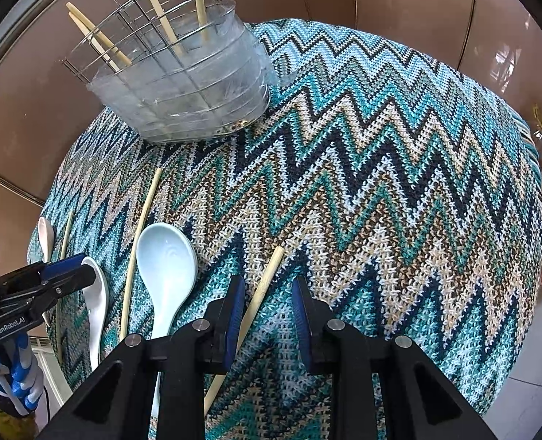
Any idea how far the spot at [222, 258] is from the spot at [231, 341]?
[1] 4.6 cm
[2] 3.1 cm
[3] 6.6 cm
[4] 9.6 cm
[3]
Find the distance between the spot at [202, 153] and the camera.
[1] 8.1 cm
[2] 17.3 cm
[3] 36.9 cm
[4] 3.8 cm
[2]
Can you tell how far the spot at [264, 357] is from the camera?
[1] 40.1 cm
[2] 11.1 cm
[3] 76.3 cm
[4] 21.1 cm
[2]
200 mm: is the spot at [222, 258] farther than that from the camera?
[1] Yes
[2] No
[2]
